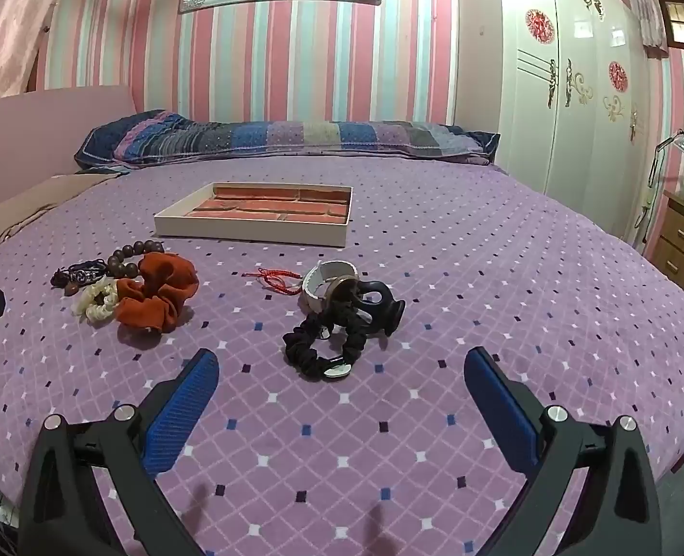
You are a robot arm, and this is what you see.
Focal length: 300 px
Q: I need to know: is pixel (x=357, y=289) over 10 centimetres from the camera? (yes/no)
A: Yes
Q: Depth to pixel (x=508, y=281), please.
A: Estimated at 34.7 centimetres.
Q: Give the depth of pixel (x=373, y=486) relative to the camera.
A: It's 15.4 centimetres away.
Q: camera to pixel (x=122, y=80) distance pls
A: 134.5 centimetres or so.
Q: Compute the depth of pixel (x=361, y=51) in camera coordinates.
A: 148.1 centimetres from the camera.
Q: Which is the far one, pixel (x=109, y=328) or pixel (x=515, y=85)?
A: Pixel (x=515, y=85).
Q: Based on this photo, what's the distance between pixel (x=515, y=85) and pixel (x=508, y=281)?
A: Best guess: 140.5 centimetres.
